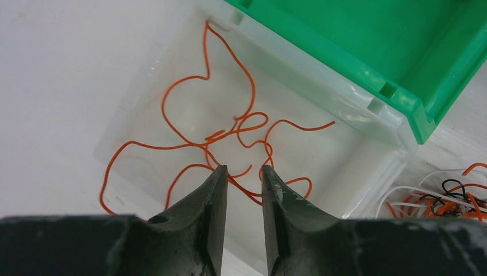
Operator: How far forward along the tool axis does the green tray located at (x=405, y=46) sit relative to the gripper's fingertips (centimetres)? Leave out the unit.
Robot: 10.0
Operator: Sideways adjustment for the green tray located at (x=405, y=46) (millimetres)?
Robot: right: 128
